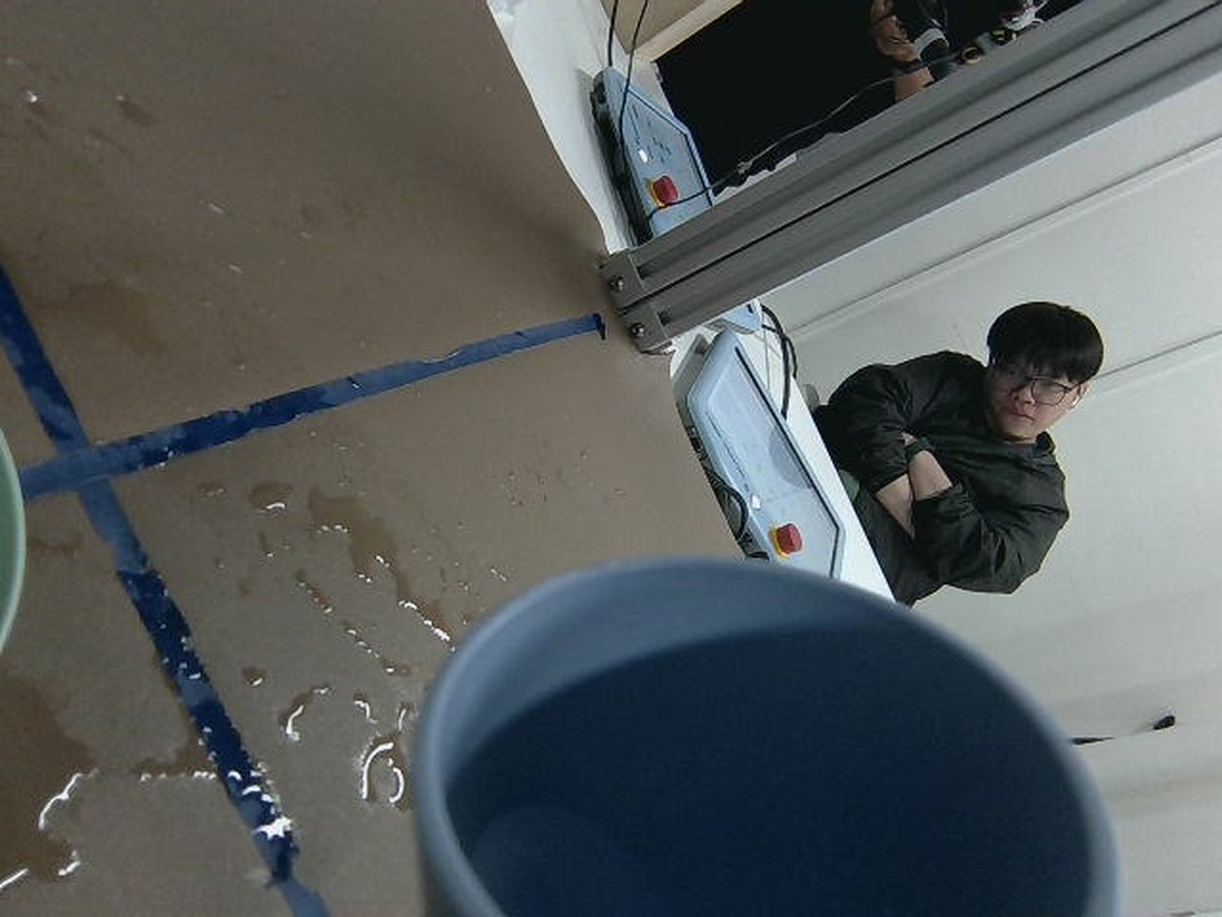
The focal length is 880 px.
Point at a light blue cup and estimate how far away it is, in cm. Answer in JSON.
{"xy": [663, 736], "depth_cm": 14.7}
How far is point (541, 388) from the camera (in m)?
0.464
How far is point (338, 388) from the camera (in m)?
0.336
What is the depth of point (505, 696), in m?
0.129
